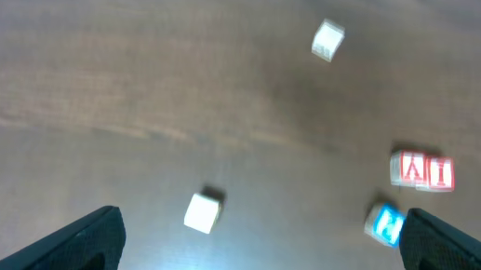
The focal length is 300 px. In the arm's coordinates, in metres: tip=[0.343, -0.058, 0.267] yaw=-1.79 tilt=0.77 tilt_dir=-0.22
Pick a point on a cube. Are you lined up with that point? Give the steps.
Cube: pixel (203, 212)
Going straight down, the gripper lands at: (257, 216)
Error right in the picture ≈ -0.060 m
Error up in the picture ≈ 0.003 m
Picture right, in the arm's axes = (cos(yaw), sin(yaw)) = (cos(-1.79), sin(-1.79)) = (-0.217, -0.976)
Picture up, in the arm's axes = (-sin(yaw), cos(yaw)) = (0.976, -0.217)
Move = error right × picture right + error up × picture up = -0.060 × (-0.217, -0.976) + 0.003 × (0.976, -0.217) = (0.016, 0.058) m
Target = tip + move = (0.343, -0.058) + (0.016, 0.058) = (0.359, 0.000) m
Length of the move = √(0.016² + 0.058²) = 0.060 m
Lined up (within 0.02 m)? 0.060 ≥ 0.02, so no
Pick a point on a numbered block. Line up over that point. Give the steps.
Numbered block: pixel (384, 221)
Going straight down, the gripper lands at: (257, 216)
Error right in the picture ≈ 0.138 m
Error up in the picture ≈ -0.003 m
Picture right, in the arm's axes = (cos(yaw), sin(yaw)) = (cos(-1.79), sin(-1.79)) = (-0.217, -0.976)
Picture up, in the arm's axes = (-sin(yaw), cos(yaw)) = (0.976, -0.217)
Move = error right × picture right + error up × picture up = 0.138 × (-0.217, -0.976) + (-0.003) × (0.976, -0.217) = (-0.033, -0.134) m
Target = tip + move = (0.343, -0.058) + (-0.033, -0.134) = (0.310, -0.192) m
Length of the move = √((-0.033)² + (-0.134)²) = 0.138 m
Lined up to begin with (within 0.02 m)? 0.138 ≥ 0.02, so no
